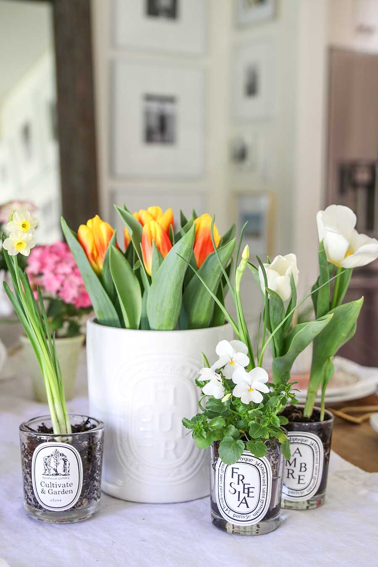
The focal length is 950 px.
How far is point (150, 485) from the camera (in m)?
0.978
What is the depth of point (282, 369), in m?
0.949
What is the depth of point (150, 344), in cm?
96.2
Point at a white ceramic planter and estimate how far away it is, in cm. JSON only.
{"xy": [149, 409], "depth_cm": 96.9}
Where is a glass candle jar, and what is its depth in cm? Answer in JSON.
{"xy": [61, 468], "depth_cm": 91.2}
